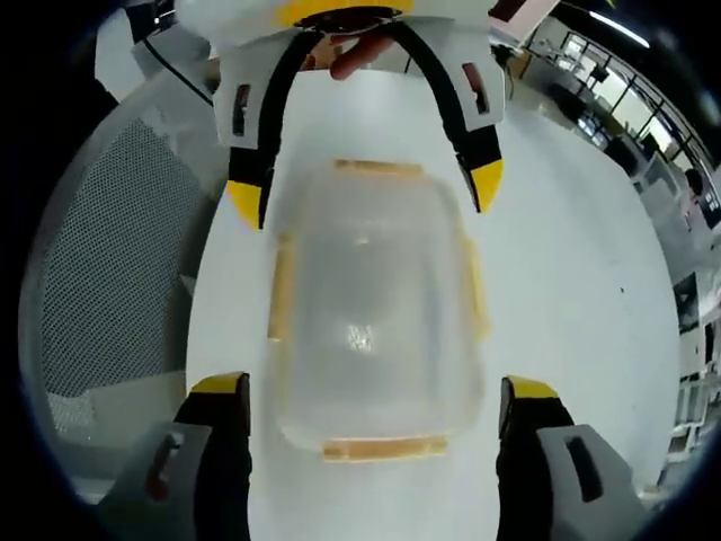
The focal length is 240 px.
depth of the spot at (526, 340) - 191 mm.
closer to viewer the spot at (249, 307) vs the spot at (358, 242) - The spot at (249, 307).
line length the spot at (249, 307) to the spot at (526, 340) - 259 mm.
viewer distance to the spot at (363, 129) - 281 mm.
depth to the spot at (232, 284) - 191 mm.
